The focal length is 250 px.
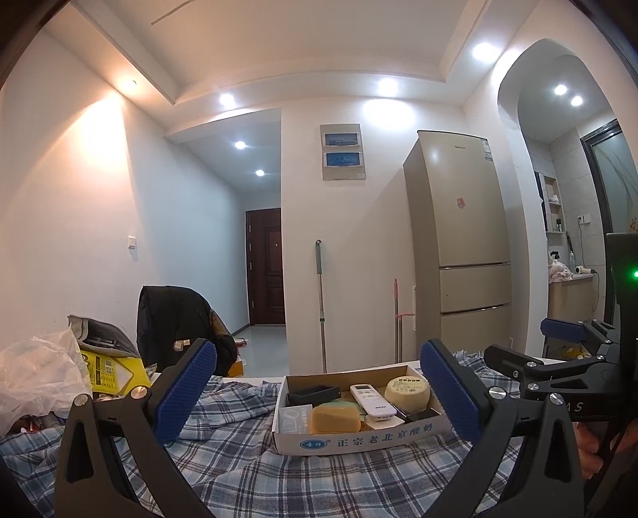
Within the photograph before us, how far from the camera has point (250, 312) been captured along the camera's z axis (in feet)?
14.69

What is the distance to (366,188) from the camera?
173.1 centimetres

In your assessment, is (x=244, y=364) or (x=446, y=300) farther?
(x=244, y=364)

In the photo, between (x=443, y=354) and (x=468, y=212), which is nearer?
(x=443, y=354)

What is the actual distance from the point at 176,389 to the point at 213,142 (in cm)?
300.3

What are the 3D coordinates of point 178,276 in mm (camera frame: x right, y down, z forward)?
(-1493, 78, 2302)

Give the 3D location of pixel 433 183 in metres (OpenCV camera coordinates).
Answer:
(0.643, -0.482, 1.208)

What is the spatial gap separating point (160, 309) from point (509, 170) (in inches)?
99.70

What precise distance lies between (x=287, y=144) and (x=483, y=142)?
1.47m

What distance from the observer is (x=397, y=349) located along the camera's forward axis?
1.45 metres

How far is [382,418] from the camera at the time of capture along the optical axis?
0.28 meters

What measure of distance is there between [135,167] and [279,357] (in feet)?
8.32

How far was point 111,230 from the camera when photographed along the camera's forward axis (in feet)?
4.38

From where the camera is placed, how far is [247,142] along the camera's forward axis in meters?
2.49

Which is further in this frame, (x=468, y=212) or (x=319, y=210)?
(x=319, y=210)

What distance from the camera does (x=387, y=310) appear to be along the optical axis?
66.40 inches

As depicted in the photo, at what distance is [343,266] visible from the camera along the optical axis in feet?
5.66

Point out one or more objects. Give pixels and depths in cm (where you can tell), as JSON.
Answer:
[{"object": "black rectangular case", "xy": [313, 393]}, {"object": "yellow package", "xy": [110, 369]}, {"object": "crumpled plastic bag", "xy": [40, 371]}, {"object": "shallow cardboard box", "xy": [358, 438], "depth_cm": 24.0}, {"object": "yellow soap-like block", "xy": [334, 419], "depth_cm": 26.1}, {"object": "round cream tin", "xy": [407, 389], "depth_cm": 32.2}]
